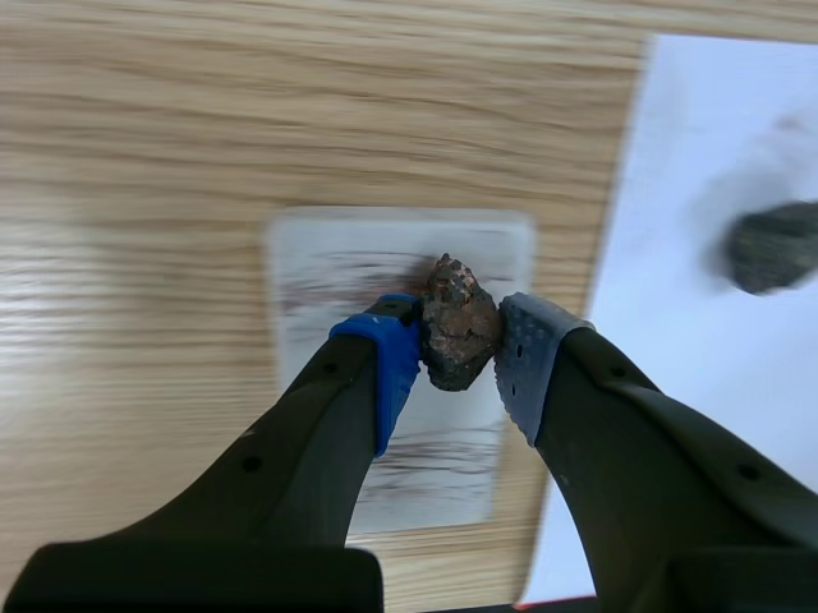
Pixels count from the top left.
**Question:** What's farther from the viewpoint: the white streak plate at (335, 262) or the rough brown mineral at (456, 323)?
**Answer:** rough brown mineral

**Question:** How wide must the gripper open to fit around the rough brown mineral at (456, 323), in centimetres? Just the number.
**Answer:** 2.3

